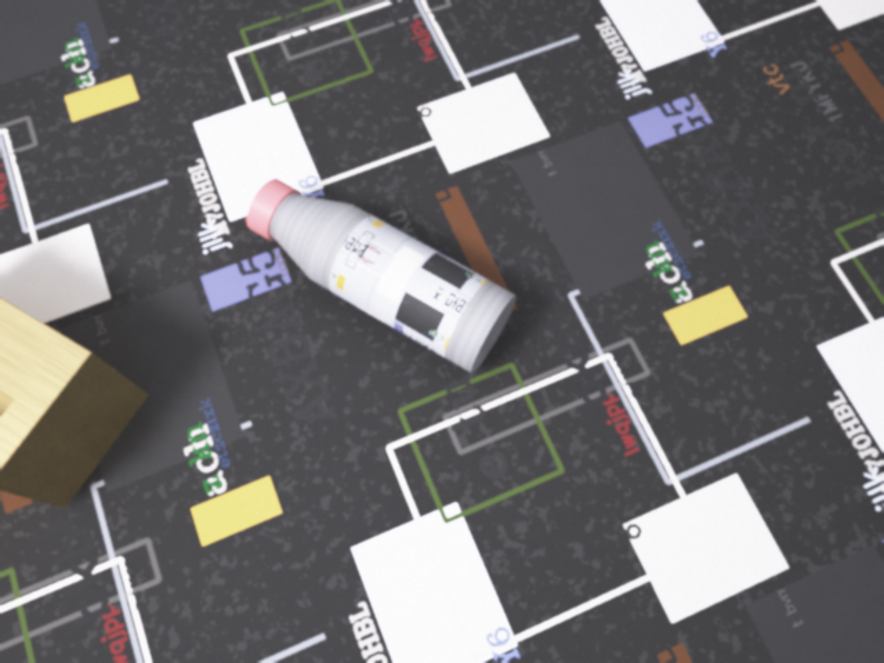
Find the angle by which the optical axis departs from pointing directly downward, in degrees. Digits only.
20
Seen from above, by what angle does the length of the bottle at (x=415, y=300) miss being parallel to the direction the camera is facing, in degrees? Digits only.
59
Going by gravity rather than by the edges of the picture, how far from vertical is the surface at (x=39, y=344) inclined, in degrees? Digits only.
90
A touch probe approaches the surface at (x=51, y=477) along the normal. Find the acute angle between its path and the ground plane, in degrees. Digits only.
0
